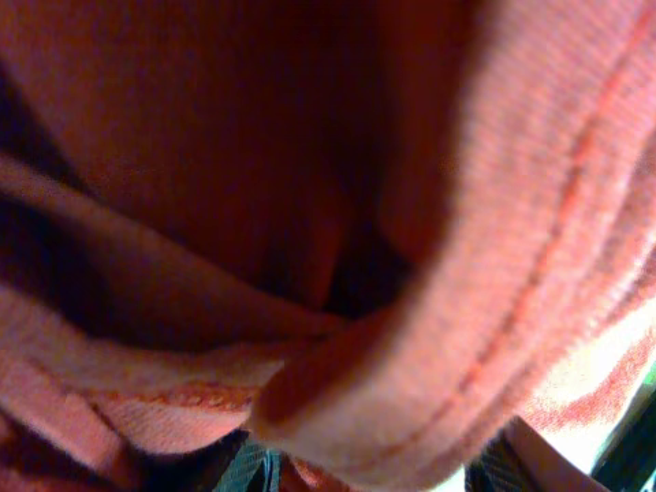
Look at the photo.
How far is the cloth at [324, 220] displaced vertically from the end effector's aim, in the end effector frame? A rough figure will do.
up: 42 millimetres
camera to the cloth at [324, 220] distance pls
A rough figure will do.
about 78 millimetres
